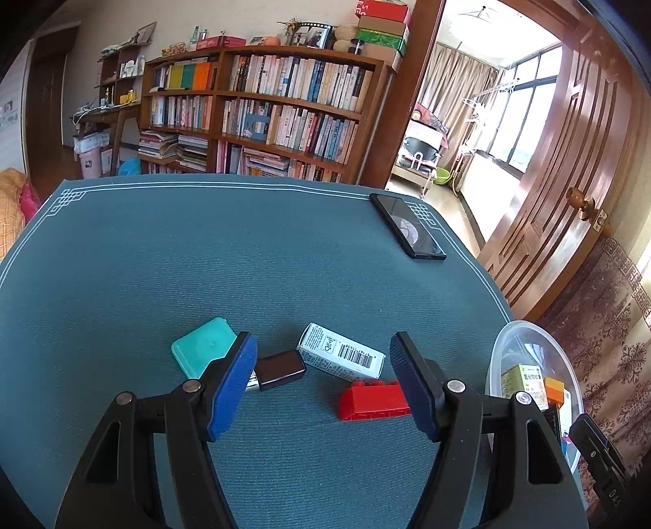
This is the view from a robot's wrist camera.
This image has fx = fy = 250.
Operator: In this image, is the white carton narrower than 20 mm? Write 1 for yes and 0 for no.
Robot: 0
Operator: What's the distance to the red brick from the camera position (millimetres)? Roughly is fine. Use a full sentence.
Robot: Measured from the camera, the red brick is 148 mm away.
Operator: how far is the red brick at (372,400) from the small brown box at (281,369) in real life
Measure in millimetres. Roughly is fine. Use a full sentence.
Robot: The real-world distance between the small brown box and the red brick is approximately 66 mm.
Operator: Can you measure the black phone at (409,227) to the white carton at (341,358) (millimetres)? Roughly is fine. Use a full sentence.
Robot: The distance from the black phone to the white carton is 274 mm.
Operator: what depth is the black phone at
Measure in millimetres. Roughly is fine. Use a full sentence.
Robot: The black phone has a depth from the camera of 377 mm.
